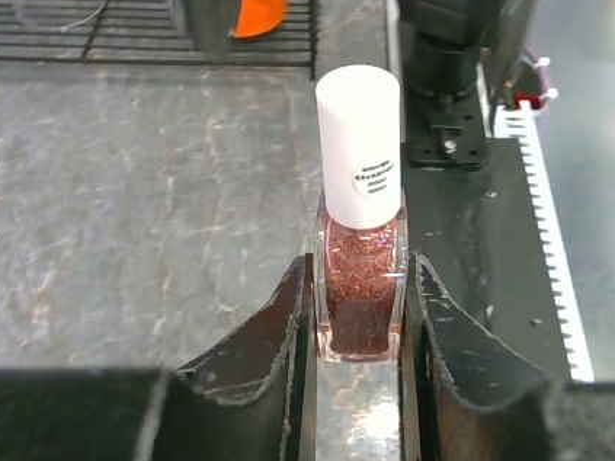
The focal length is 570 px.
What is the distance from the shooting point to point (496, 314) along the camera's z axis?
40.3 cm

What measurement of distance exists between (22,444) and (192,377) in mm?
49

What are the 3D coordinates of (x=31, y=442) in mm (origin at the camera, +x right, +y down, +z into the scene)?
(-15, 12, 33)

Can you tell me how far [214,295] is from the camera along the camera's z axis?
422 millimetres

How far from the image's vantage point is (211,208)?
1.509ft

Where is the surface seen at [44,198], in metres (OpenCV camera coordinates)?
(-0.205, -0.026, 0.470)

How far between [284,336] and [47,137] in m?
0.47

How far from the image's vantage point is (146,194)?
1.540ft

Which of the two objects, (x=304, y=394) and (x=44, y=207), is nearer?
(x=304, y=394)

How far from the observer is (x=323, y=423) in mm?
374

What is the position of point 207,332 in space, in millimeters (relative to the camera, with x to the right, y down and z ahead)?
(-68, 70, 408)

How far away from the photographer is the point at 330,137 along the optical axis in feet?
0.35

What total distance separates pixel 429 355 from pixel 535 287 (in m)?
0.34

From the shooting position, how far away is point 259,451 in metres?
0.07

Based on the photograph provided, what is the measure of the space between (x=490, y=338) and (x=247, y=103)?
446 millimetres

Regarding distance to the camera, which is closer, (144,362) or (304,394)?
(304,394)

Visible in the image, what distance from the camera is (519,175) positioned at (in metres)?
0.47

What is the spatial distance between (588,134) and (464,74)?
0.425 ft

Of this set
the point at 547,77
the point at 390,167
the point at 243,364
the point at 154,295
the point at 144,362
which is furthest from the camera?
the point at 547,77

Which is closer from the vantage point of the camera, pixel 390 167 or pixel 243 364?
pixel 243 364

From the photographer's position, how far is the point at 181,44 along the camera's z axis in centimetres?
55.5

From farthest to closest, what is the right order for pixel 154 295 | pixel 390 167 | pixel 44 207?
1. pixel 44 207
2. pixel 154 295
3. pixel 390 167

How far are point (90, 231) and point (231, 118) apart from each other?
0.15m
